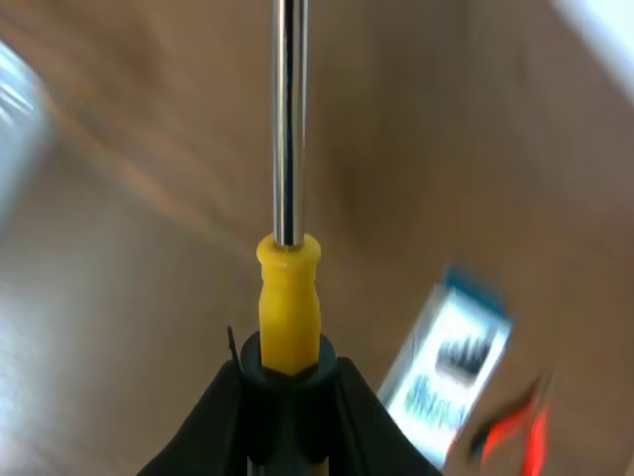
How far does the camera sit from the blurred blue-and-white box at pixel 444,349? roughly 35.6 centimetres
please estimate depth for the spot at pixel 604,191 roughly 44.1 centimetres
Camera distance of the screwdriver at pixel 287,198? roughly 7.4 centimetres
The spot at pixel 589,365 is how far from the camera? roughly 45.9 centimetres
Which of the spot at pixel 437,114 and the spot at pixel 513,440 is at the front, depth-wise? the spot at pixel 437,114
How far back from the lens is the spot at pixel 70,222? roughly 25.7 centimetres
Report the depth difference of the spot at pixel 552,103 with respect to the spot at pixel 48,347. roughly 14.4 centimetres
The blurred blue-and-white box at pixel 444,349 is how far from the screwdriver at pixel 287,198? roughly 31.8 centimetres
